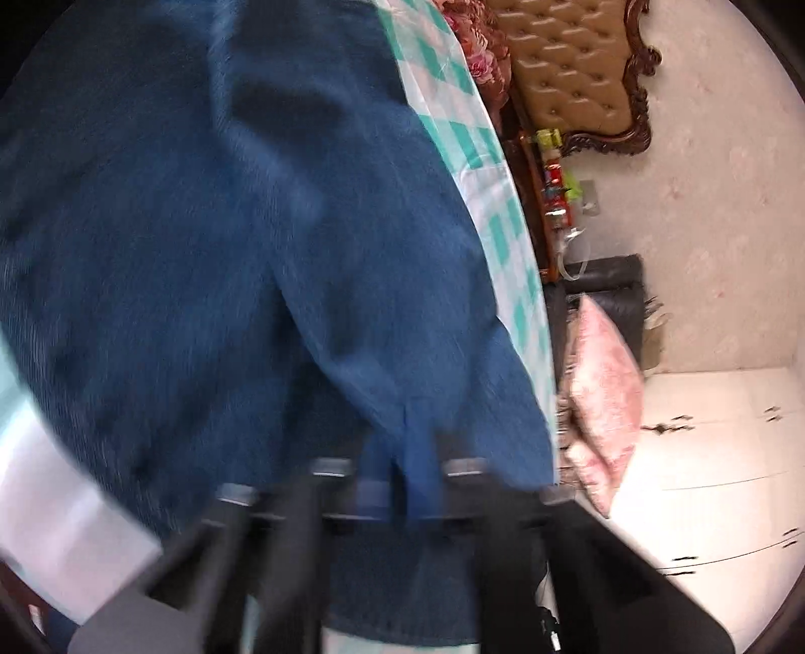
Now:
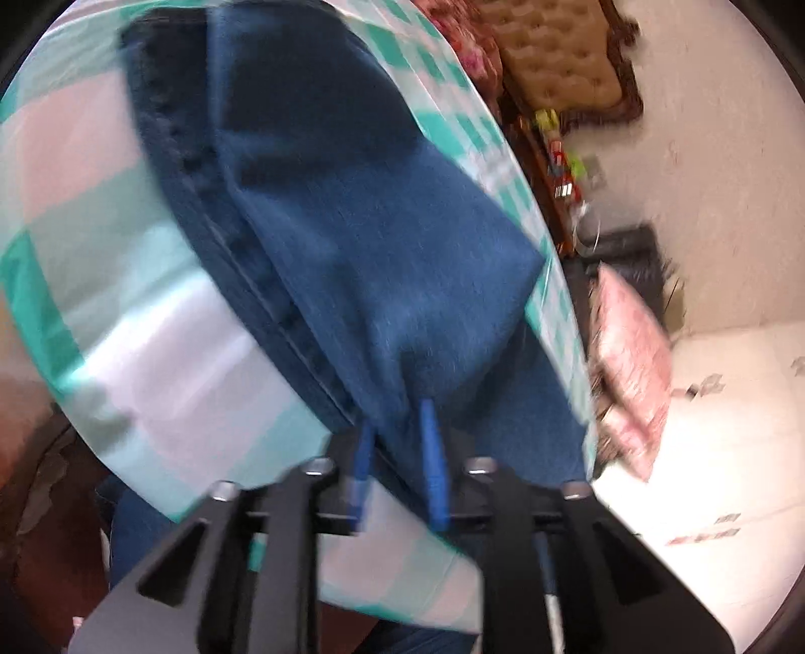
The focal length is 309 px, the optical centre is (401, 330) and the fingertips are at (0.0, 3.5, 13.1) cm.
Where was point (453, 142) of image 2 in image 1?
[442, 155]
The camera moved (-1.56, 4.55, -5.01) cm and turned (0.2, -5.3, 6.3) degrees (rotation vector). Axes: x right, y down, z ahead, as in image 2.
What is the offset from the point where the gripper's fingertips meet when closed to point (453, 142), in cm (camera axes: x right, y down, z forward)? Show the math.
Same point in image 1: (442, 155)
Lens distortion: too large to triangulate
Depth by eye: about 26.7 cm
Right of the camera: about 5.2 cm
Down from the camera: about -19.0 cm
Offset = (right, down, depth) - fingertips = (5.2, -19.0, 26.7) - (0.0, 3.5, 13.1) = (5.2, -22.5, 13.6) cm
Between the fingers? no
